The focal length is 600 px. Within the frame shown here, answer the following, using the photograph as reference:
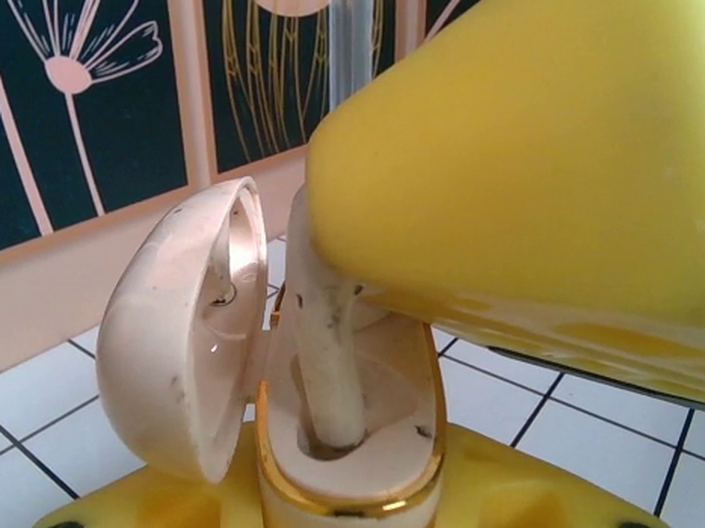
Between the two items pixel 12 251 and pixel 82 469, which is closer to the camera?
pixel 82 469

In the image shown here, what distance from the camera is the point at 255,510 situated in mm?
73

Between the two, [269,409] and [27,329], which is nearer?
[269,409]

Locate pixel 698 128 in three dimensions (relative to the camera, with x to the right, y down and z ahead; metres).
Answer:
(0.022, -0.009, 0.038)

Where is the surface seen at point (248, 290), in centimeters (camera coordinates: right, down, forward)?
(-1.5, 0.4, 8.7)

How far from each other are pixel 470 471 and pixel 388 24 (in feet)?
2.469

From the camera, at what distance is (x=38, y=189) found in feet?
1.672

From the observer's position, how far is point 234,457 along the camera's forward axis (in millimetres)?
80

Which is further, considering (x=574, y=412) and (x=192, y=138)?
(x=192, y=138)

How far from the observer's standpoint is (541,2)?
4.4 centimetres

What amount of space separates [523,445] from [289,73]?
0.504m

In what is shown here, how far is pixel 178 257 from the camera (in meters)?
0.071

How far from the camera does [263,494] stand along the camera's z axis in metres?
0.072

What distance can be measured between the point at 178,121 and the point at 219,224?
0.578 meters

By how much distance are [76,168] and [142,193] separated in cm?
7.9

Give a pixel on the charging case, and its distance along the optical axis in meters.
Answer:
[379, 405], 0.075 meters

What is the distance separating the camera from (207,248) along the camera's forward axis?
7.3cm

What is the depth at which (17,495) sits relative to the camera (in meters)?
0.407
